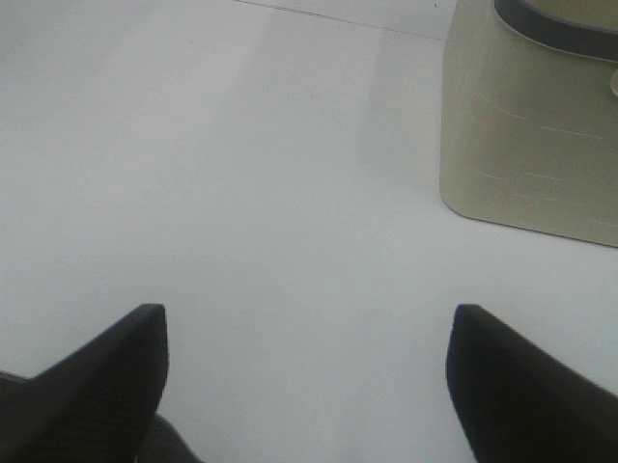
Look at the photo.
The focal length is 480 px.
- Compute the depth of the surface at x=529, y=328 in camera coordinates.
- 0.396 meters
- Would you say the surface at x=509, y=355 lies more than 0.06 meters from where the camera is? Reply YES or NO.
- YES
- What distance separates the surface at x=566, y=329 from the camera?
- 0.398 meters
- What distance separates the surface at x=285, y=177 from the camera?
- 0.477 meters
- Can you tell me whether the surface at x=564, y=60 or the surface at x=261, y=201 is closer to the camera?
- the surface at x=564, y=60
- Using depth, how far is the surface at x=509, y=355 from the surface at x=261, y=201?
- 0.375 meters
